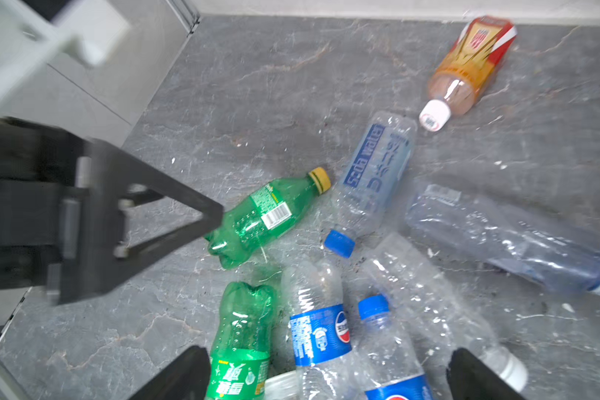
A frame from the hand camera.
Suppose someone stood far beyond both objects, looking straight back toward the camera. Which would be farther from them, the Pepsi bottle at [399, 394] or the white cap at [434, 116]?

the Pepsi bottle

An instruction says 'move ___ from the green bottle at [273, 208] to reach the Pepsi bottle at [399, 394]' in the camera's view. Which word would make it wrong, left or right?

left

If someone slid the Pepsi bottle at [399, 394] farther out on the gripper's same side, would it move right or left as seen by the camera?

right

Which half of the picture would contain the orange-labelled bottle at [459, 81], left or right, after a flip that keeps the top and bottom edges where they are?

left

